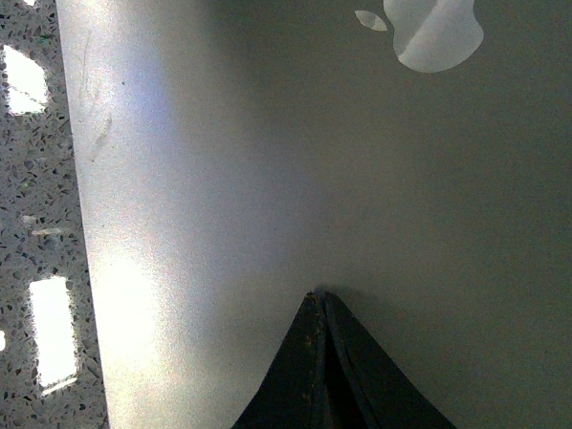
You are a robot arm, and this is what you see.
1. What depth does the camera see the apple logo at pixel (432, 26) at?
11 cm.
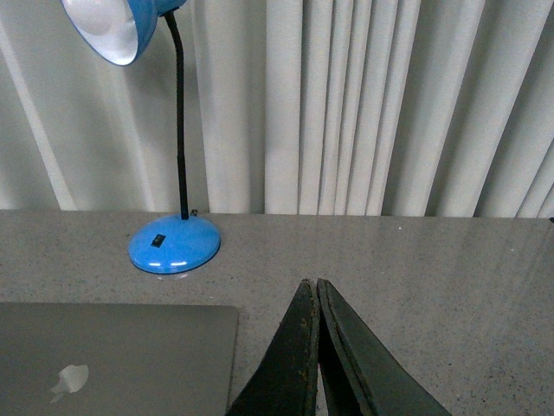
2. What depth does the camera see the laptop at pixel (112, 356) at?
37 cm.
